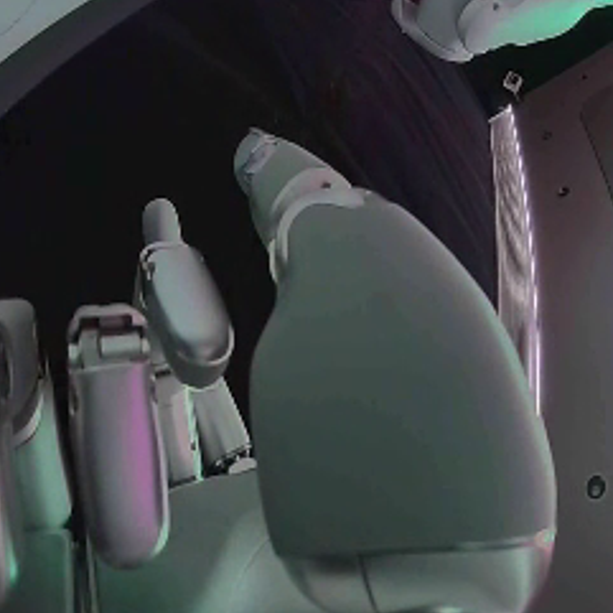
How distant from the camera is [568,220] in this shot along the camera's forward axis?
1.659m

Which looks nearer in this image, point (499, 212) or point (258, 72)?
point (258, 72)

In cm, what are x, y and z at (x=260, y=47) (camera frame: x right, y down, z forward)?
(-11.0, -55.0, 79.8)

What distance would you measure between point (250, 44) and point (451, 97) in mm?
1727

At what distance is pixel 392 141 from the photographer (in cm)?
123.9

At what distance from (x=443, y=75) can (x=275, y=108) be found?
177.7 cm

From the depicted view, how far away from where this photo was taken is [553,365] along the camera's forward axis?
1.377 meters

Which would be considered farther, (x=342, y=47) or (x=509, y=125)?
(x=509, y=125)

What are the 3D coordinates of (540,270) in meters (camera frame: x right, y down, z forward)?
(1.290, -0.131, 1.662)

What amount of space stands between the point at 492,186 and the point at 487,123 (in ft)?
2.512

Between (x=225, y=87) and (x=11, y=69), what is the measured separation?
567 mm

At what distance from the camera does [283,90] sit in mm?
832

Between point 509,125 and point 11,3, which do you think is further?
point 509,125

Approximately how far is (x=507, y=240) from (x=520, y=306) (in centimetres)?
44.6

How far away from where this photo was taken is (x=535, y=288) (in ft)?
5.364

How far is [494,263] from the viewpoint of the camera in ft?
6.211

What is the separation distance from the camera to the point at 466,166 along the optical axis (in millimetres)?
1866

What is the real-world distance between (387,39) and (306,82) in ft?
2.841

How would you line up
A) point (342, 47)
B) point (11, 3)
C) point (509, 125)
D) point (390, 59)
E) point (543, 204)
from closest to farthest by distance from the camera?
1. point (11, 3)
2. point (342, 47)
3. point (390, 59)
4. point (543, 204)
5. point (509, 125)

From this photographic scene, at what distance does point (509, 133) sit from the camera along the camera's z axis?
2.400 meters

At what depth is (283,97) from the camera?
0.826m

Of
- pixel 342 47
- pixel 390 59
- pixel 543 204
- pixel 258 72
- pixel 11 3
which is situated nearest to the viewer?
pixel 11 3

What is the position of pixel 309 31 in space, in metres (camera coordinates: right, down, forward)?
(0.026, -0.719, 0.984)
